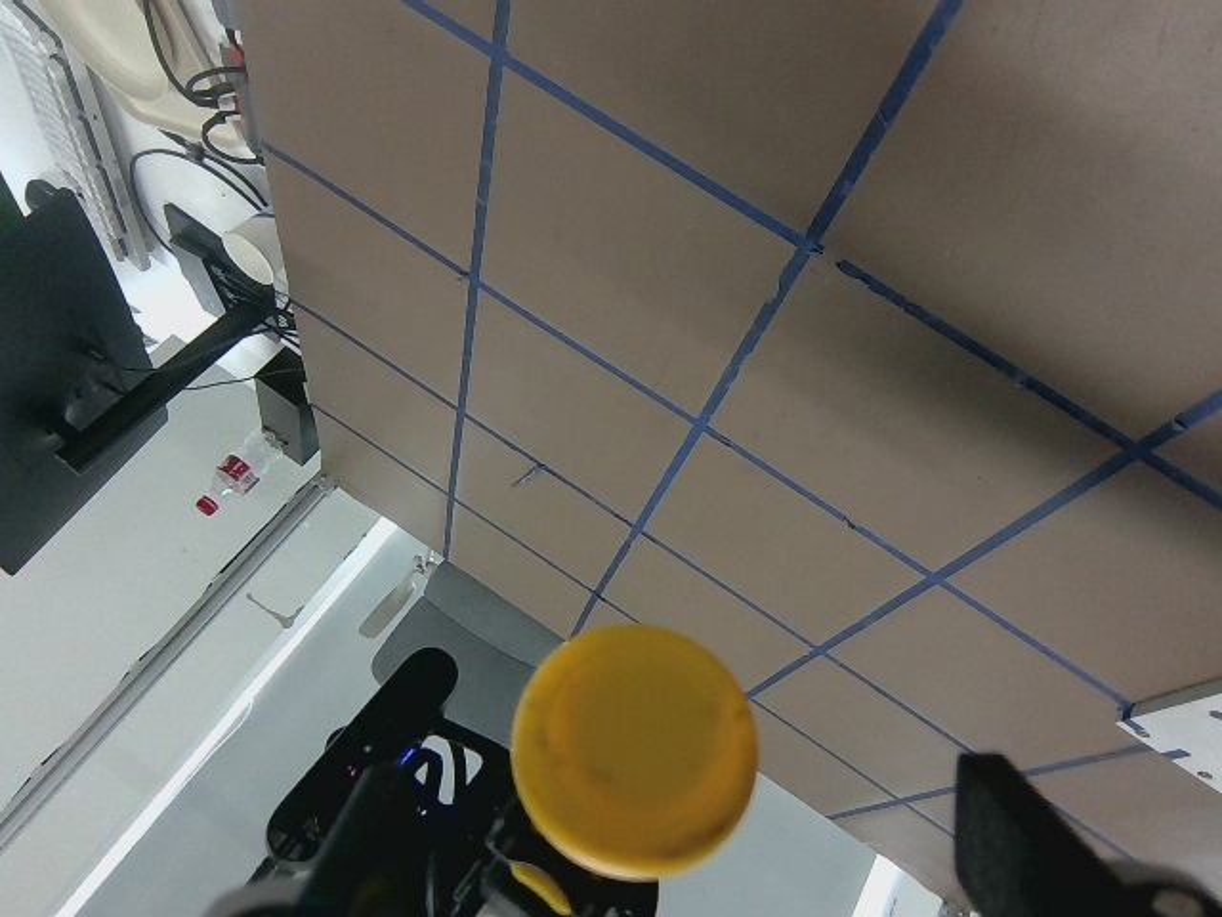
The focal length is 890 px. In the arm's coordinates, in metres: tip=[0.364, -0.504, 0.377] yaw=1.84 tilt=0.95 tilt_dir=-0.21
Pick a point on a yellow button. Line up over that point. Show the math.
Yellow button: at (634, 726)
Spot straight below the gripper: above the picture
Offset right in the picture ≈ -0.026 m
Offset up in the picture ≈ -0.069 m
Picture right, in the arm's axes = (cos(yaw), sin(yaw)) = (cos(1.84), sin(1.84)) = (-0.266, 0.964)
Picture up, in the arm's axes = (-sin(yaw), cos(yaw)) = (-0.964, -0.266)
Move = offset right · picture right + offset up · picture up = -0.026 · (-0.266, 0.964) + (-0.069) · (-0.964, -0.266) = (0.073, -0.007) m
Goal = tip + move = (0.364, -0.504) + (0.073, -0.007) = (0.437, -0.511) m
Distance to move = √(0.073² + (-0.007)²) = 0.073 m
Lined up before the move (within 0.02 m)? 0.073 ≥ 0.02, so no
